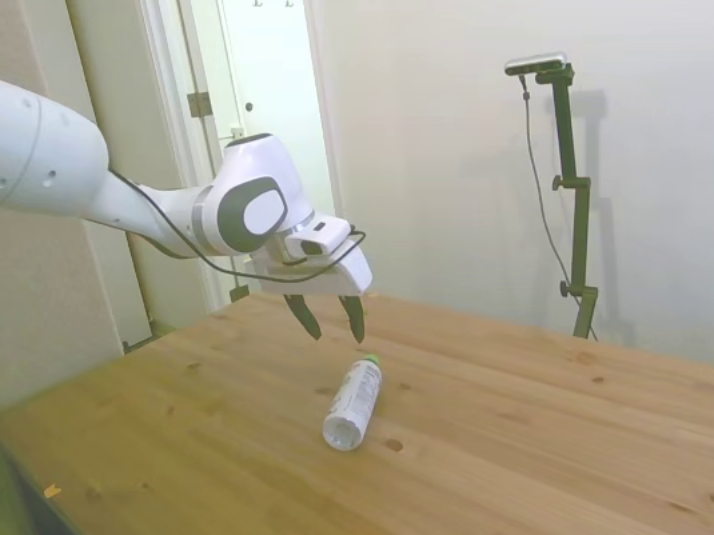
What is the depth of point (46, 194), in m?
0.471
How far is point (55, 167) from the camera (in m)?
0.464
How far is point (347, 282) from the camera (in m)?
0.748
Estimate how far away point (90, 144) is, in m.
0.491
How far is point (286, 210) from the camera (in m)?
0.696
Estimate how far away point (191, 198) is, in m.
0.675
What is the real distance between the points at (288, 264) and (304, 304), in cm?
10.8
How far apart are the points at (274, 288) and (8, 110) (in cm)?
47.3
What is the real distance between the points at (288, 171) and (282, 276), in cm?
18.2
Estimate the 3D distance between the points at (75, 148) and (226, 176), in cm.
20.9
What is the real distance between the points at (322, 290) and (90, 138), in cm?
39.3
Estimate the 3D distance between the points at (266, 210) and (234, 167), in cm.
7.1
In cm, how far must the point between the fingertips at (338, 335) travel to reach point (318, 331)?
4.0
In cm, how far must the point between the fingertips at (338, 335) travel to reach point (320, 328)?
4.0
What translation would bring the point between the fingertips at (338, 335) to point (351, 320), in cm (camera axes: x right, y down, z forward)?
2.3, -3.4, -5.1
